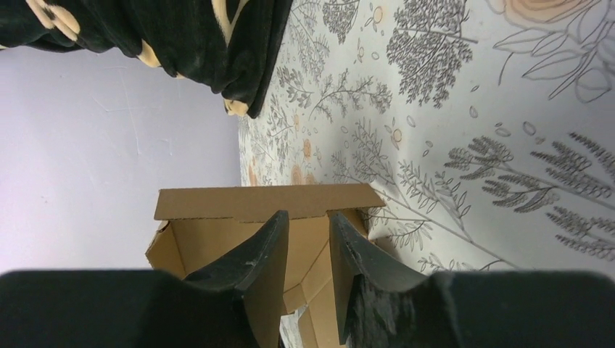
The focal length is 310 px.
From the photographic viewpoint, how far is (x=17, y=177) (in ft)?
2.019

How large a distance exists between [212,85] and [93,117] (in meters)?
0.333

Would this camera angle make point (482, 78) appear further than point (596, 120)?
Yes

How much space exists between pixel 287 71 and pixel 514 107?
263mm

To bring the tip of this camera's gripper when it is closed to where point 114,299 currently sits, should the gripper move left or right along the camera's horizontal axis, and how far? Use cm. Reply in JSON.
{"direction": "left", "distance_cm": 1.9}

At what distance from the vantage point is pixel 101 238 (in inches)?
28.68

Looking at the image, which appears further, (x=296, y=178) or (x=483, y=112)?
(x=296, y=178)

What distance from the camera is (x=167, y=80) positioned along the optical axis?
640 mm

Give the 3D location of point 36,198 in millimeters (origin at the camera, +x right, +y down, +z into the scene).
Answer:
(-569, 43, 644)

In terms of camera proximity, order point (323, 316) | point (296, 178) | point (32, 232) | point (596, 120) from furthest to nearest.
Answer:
point (32, 232)
point (296, 178)
point (323, 316)
point (596, 120)

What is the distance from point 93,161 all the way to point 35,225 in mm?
191

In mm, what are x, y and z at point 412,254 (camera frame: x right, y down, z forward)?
(59, 45, 183)

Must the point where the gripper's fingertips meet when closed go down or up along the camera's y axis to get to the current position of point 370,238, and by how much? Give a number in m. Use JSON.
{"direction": "down", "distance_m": 0.026}

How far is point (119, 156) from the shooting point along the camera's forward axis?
670 millimetres

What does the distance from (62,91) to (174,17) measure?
40.5 centimetres

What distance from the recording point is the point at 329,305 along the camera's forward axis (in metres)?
0.296

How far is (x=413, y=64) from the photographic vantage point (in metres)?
0.162

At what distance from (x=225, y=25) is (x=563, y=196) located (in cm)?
34.5

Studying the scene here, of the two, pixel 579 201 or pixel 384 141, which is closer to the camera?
pixel 579 201

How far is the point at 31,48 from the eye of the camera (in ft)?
1.789

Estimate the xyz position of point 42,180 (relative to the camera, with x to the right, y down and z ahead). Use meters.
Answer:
(-0.549, 0.005, 0.634)

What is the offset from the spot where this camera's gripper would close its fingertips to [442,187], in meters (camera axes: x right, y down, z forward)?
(0.066, -0.013, 0.006)

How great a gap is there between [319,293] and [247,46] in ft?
0.967

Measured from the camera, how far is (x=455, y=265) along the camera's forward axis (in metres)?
0.153

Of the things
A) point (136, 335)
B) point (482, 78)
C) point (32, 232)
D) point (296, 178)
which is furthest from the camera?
point (32, 232)

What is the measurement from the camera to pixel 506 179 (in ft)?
0.402

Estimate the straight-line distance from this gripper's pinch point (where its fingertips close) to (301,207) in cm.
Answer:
3.9
